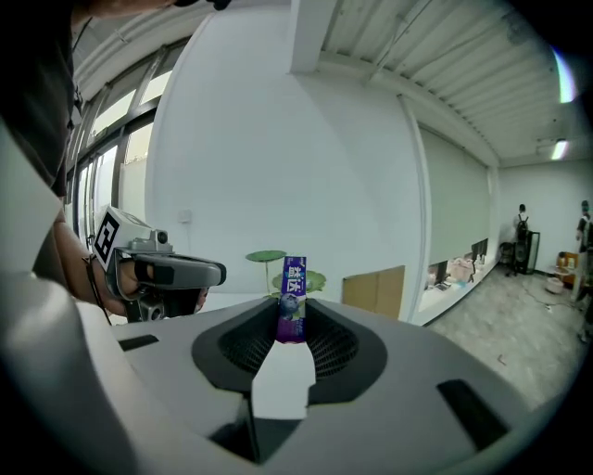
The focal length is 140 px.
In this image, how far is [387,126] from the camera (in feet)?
3.031

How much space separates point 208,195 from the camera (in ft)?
2.712

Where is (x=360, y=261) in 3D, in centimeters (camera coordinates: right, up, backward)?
(50.7, -21.9, -97.6)

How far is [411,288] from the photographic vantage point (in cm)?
107.5

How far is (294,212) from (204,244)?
640 millimetres

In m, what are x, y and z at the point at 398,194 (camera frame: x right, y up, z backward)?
(0.876, 0.311, -0.979)

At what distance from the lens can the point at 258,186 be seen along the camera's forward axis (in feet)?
2.810

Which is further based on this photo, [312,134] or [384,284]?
[384,284]

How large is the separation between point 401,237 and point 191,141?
71.31 inches

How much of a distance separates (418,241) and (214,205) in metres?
1.711

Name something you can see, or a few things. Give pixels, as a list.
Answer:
- slim purple gum pack [293, 295]

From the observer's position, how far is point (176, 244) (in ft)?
2.698

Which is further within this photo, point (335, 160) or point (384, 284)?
point (384, 284)

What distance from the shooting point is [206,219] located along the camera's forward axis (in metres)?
0.838

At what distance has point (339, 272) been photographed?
0.963 meters

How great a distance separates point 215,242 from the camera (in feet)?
2.809

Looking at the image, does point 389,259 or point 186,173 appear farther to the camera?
point 389,259

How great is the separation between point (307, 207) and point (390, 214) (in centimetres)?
68.9
